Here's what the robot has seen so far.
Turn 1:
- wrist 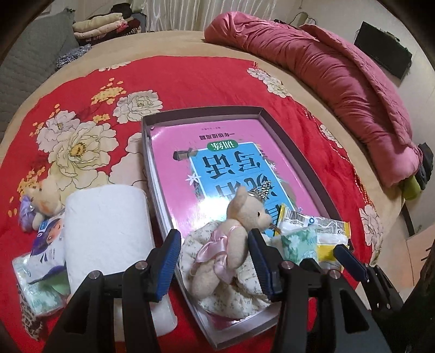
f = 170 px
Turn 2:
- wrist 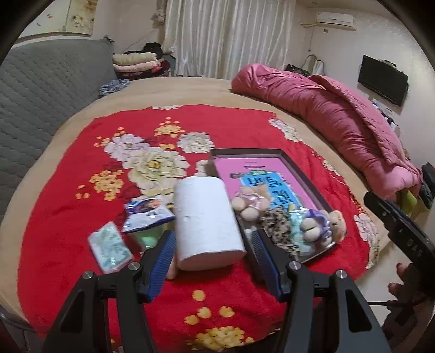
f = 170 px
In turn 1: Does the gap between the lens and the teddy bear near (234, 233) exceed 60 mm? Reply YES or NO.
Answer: YES
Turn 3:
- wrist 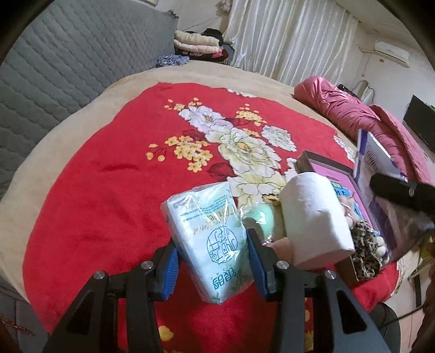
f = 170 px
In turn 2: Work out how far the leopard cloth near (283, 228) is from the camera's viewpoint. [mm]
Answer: Close to 212 mm.
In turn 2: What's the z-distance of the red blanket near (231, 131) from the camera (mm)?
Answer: Depth: 564 mm.
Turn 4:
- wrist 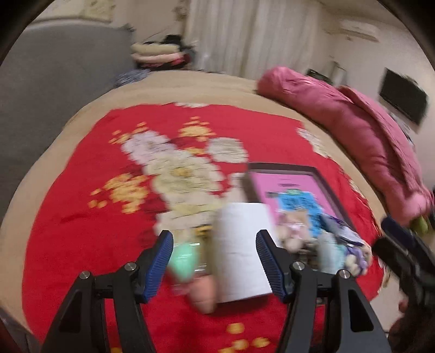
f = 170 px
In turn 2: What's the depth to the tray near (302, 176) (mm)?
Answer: Somewhere near 392 mm.
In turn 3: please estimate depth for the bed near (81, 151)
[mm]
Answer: The camera is 234 mm from the bed near (81, 151).
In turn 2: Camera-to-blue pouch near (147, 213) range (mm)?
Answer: Around 223 mm.
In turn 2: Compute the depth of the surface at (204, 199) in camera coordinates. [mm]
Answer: About 229 mm from the camera.
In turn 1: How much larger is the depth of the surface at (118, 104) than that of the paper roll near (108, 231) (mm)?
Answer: 183 mm farther.
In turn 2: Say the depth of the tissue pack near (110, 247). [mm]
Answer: I'd estimate 202 mm.
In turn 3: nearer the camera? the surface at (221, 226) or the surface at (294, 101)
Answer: The surface at (221, 226).
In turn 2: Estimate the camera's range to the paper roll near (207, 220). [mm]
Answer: About 208 mm from the camera.
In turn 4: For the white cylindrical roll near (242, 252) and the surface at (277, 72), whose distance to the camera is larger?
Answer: That would be the surface at (277, 72).
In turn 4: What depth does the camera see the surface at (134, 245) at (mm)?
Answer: I'd say 228 mm.
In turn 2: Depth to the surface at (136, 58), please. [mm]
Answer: Approximately 1216 mm.
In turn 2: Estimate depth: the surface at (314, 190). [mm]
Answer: Roughly 357 mm.
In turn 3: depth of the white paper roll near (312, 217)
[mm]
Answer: The depth is 176 mm.
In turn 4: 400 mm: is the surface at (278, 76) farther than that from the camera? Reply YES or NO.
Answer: YES
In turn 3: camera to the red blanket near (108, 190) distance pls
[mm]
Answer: I'd say 208 mm.
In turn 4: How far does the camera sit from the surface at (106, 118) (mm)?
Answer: The camera is 470 mm from the surface at (106, 118).
